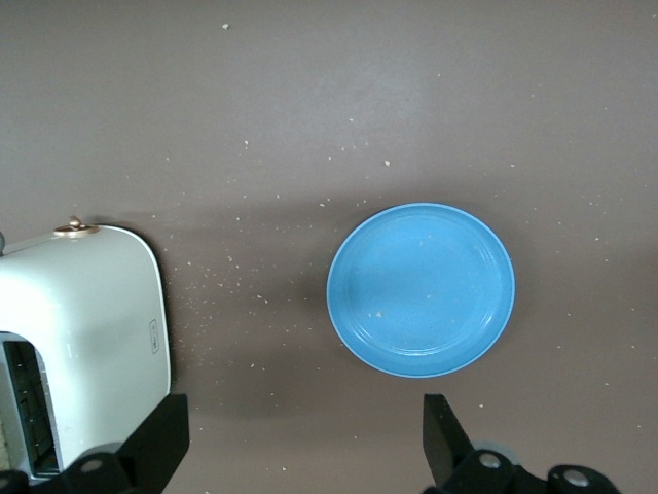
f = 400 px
As seen in the frame, on which horizontal side of the fingertips is the bare blue plate located at x=423, y=289?
1) right 2) left
1) right
I'm trying to figure out the layout here. Is the white toaster located at x=88, y=325 on the left or the right of the bare blue plate located at x=423, y=289 in the photo?
1) right 2) left
2) left
Does a 20 cm forward stroke of the gripper leave the fingertips short of the bare blue plate located at x=423, y=289?
1) No 2) Yes
2) Yes
Would a 40 cm advance along the gripper axis move the fingertips beyond the level of the white toaster located at x=88, y=325?
1) No 2) Yes
2) Yes
